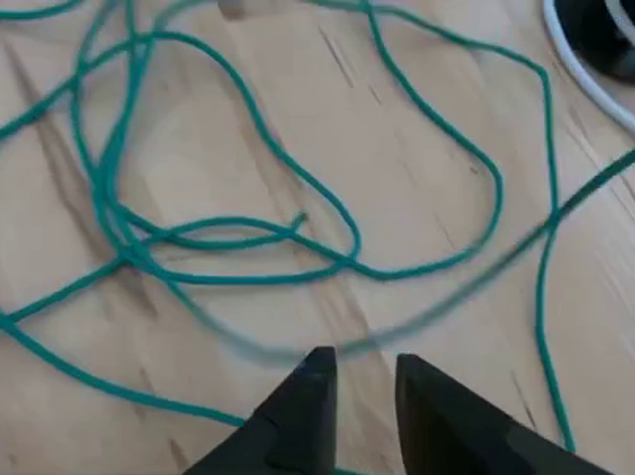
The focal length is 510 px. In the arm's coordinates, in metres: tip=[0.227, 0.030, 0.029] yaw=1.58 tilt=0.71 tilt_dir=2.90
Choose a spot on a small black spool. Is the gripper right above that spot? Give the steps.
Small black spool: pixel (598, 41)
Where the gripper would land: (329, 392)
Gap right in the image ~ 0.117 m
Gap up in the image ~ 0.150 m
Image right, in the arm's axes = (cos(yaw), sin(yaw)) = (cos(1.58), sin(1.58)) = (-0.009, 1.000)
Image up, in the arm's axes = (-sin(yaw), cos(yaw)) = (-1.000, -0.009)
Move = gap right * image right + gap up * image up = 0.117 * (-0.009, 1.000) + 0.150 * (-1.000, -0.009) = (-0.151, 0.116) m
Goal = tip + move = (0.227, 0.030) + (-0.151, 0.116) = (0.076, 0.146) m
Distance to move = sqrt((-0.151)**2 + 0.116**2) = 0.190 m
Lined up (within 0.02 m)? 0.190 >= 0.02, so no
